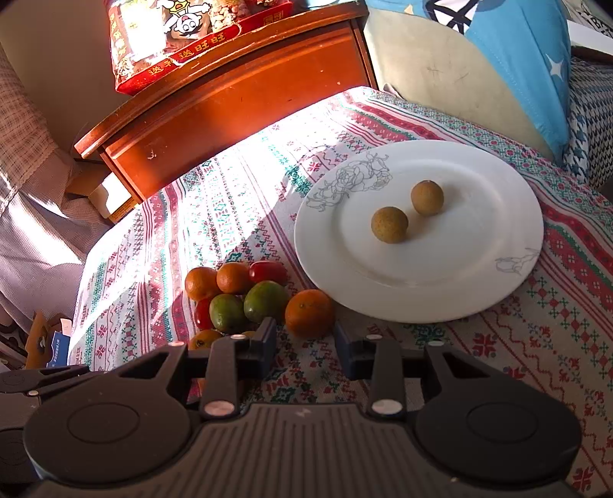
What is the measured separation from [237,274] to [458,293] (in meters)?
0.154

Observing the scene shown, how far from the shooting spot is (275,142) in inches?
14.99

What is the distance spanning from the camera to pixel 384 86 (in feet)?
1.270

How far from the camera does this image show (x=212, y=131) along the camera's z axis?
0.383m

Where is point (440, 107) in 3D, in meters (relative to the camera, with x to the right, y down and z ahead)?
(0.183, -0.198, 0.308)

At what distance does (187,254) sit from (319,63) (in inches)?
13.19

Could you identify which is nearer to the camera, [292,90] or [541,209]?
[541,209]

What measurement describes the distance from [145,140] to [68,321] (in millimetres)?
411

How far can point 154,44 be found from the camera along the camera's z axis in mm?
384

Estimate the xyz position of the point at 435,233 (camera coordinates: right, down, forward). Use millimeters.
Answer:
(98, -18, 194)

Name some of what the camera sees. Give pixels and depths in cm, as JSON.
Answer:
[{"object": "mandarin", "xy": [309, 313], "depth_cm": 16.9}, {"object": "white plate", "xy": [498, 276], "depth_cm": 14.4}]

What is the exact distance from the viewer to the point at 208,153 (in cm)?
40.3

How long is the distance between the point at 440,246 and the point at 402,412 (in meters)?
0.156

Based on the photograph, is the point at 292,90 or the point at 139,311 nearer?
the point at 139,311

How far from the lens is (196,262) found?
0.903 feet

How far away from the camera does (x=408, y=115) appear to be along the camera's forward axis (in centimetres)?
31.1

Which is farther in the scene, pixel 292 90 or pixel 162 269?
pixel 292 90

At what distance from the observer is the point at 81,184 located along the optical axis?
0.507 metres
